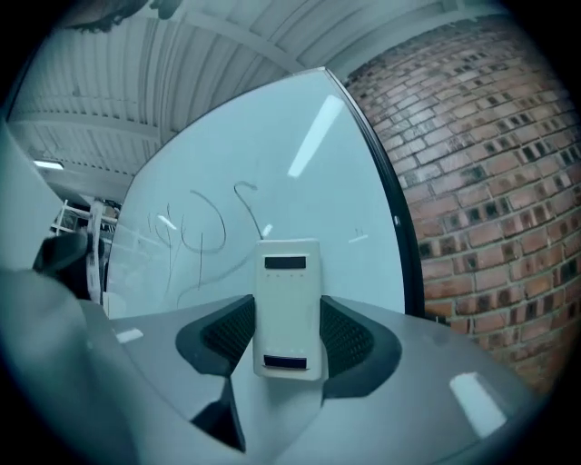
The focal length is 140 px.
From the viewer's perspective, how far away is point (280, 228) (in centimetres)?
14.6

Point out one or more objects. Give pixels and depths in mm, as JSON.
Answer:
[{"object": "eraser", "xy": [287, 307], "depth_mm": 91}]

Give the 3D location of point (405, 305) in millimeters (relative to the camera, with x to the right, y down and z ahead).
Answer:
(100, 66, 91)

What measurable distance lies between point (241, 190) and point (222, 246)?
0.079m

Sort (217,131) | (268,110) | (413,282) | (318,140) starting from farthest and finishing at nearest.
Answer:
(217,131), (268,110), (318,140), (413,282)

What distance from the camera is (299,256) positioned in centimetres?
9.9

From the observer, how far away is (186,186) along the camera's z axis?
22.9 cm

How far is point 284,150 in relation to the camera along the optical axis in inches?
7.11

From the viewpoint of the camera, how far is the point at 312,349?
3.10 inches

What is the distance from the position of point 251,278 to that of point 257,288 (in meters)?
0.047

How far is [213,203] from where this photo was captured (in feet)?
0.614

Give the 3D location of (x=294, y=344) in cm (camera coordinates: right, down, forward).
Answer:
(0.2, 8.1, 8.1)

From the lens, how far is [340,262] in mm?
120

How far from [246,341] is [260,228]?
0.359 feet

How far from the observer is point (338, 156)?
0.154m

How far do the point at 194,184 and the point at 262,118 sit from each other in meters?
0.187

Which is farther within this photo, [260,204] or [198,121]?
[198,121]

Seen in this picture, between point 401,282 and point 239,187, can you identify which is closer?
point 401,282
